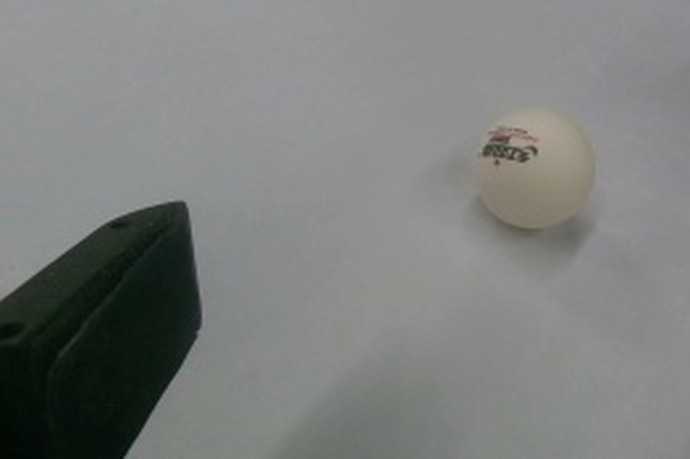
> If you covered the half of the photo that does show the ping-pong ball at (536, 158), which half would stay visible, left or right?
Left
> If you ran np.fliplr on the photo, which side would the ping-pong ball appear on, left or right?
Left
